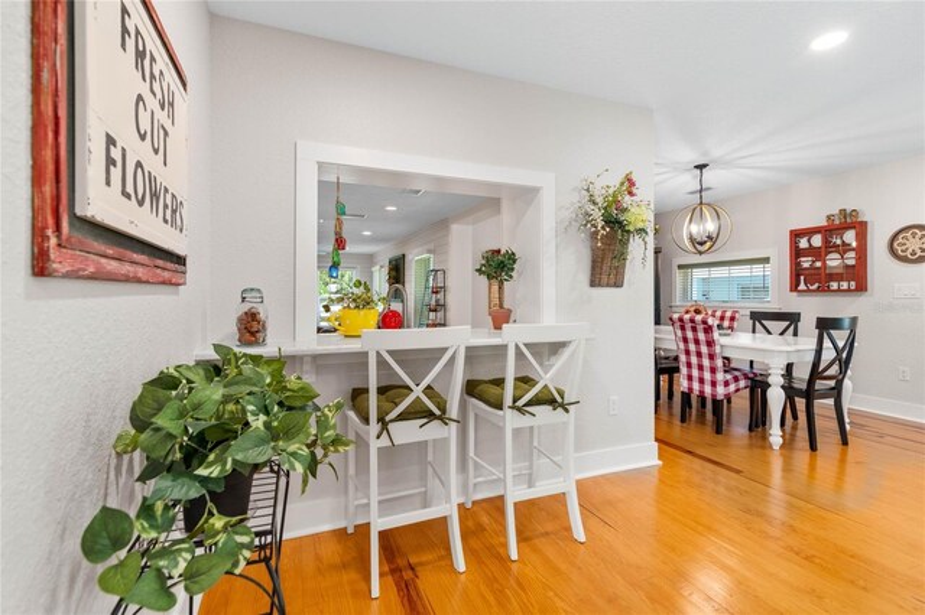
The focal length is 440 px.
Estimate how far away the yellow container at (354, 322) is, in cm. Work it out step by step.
Opposite edges: (329, 318), (378, 319)
Actual span: about 27.0 cm
Span in pixels = sqrt((378 - 329)^2 + (319 - 318)^2) = 49 px
Depth = focal length * actual span / span in pixels = 440 * 27.0 / 49 = 242.4 cm
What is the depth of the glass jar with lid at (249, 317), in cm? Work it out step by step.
Opposite edges: (251, 287), (251, 347)
Actual span: about 27.3 cm
Span in pixels = 347 - 287 = 60 px
Depth = focal length * actual span / span in pixels = 440 * 27.3 / 60 = 200.2 cm
